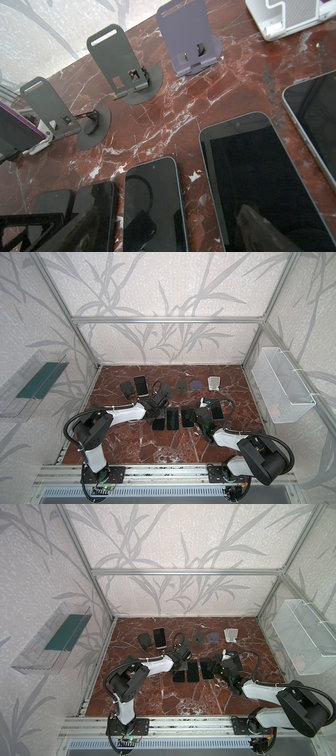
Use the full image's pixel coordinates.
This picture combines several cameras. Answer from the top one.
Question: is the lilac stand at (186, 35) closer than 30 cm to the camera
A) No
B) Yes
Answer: B

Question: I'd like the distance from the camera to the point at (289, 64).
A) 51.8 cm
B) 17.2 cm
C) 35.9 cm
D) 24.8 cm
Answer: B

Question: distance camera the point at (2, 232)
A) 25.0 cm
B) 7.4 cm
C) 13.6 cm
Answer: C

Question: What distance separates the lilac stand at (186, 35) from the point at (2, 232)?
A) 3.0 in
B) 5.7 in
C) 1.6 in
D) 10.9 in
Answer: D

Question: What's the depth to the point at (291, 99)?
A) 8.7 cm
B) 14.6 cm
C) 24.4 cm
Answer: B

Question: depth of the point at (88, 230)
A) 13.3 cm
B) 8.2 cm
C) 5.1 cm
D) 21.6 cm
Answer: B

